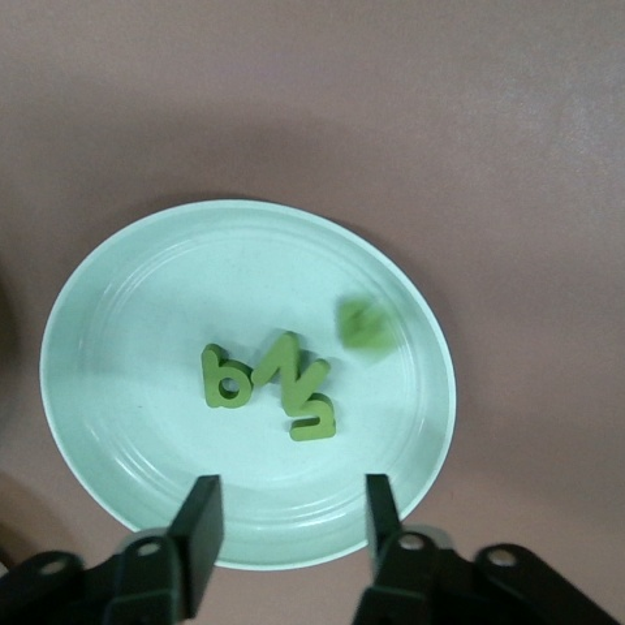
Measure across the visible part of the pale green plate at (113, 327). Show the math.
Physical size ≈ 19.5 cm
Edge pixels: (55, 303), (443, 462)
Size in pixels = sqrt((443 - 55)^2 + (462 - 303)^2) = 419 px
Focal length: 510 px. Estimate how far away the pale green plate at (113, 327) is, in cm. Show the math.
Depth = focal length * physical size / size in pixels = 510 * 19.5 / 419 = 23.7 cm
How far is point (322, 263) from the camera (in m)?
0.234
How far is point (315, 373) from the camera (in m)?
0.246
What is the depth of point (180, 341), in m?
0.252
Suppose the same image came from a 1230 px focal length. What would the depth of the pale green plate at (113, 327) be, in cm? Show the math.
Depth = focal length * physical size / size in pixels = 1230 * 19.5 / 419 = 57.2 cm
